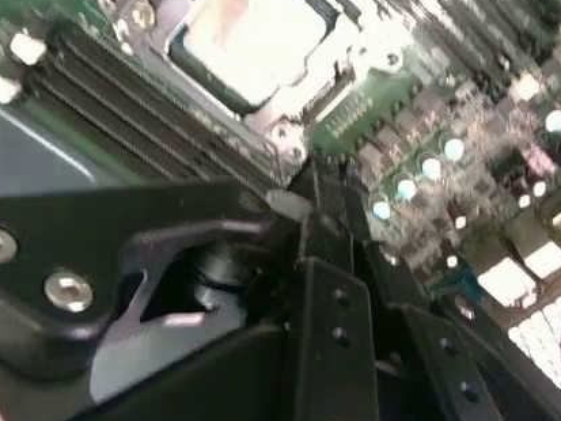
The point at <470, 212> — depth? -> Approximately 9.6 in
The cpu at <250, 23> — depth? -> Approximately 7.8 in
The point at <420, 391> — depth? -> Approximately 3.3 in
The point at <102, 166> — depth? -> Approximately 9.4 in
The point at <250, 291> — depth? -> Approximately 4.4 in
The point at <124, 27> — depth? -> Approximately 8.0 in
